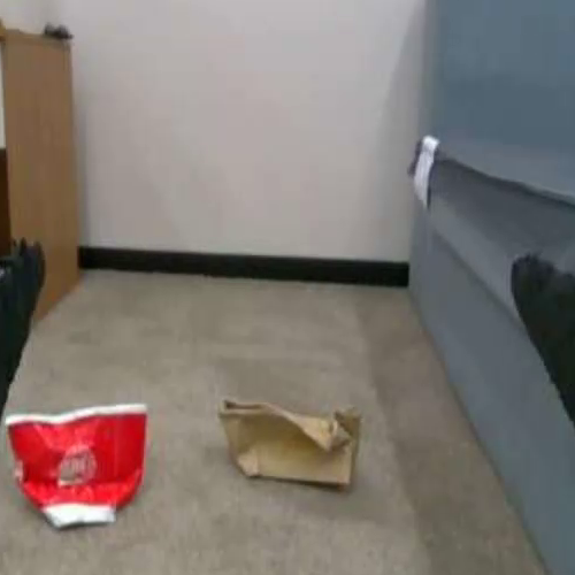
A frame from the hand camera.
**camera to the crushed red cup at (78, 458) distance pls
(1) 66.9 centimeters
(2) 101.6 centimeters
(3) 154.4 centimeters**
1

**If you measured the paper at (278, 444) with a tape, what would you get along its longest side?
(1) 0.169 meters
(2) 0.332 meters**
1

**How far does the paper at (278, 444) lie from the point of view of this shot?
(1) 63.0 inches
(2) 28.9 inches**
2

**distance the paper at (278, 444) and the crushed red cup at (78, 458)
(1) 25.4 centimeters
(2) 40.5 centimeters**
1

